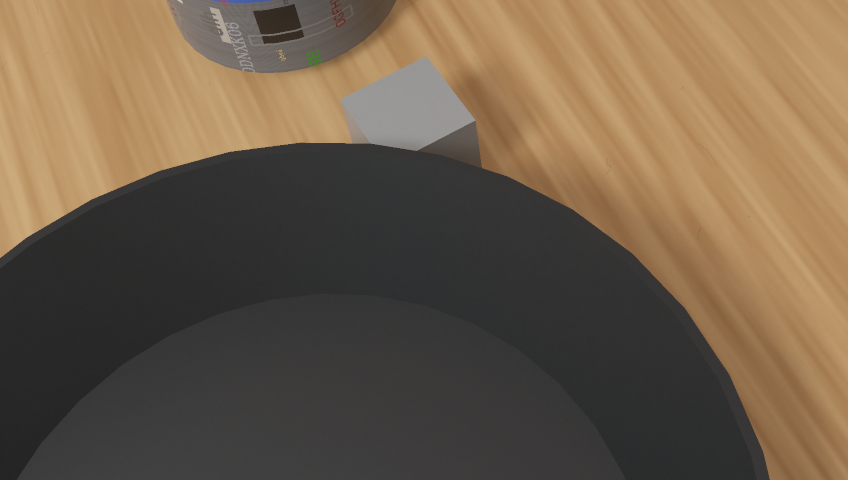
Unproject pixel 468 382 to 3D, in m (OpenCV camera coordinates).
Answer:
(0.013, 0.041, 0.347)

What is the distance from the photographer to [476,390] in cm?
34.6

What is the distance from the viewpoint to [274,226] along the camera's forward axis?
14.12 inches

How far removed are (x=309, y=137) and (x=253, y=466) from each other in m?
0.12

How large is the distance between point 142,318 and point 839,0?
255 millimetres

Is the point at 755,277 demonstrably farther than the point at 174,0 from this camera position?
No

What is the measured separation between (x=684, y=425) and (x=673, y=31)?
0.530 feet

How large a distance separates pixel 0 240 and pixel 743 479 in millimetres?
251

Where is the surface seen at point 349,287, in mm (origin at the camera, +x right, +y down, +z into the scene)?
(-23, 14, 367)

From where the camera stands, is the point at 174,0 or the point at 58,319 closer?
the point at 58,319

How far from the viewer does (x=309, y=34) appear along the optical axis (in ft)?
1.32

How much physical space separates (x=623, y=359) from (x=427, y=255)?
67 mm

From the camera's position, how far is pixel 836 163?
0.38 metres

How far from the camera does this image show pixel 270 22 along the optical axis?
1.297ft

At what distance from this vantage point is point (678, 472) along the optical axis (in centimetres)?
30.7

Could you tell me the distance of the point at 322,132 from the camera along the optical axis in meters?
0.41

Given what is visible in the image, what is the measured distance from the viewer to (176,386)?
358 mm

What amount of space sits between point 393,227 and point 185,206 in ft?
0.20

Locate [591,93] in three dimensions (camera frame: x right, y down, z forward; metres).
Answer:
(0.056, -0.049, 0.403)

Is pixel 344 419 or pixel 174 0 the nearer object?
pixel 344 419

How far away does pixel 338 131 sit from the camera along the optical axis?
40.7 centimetres
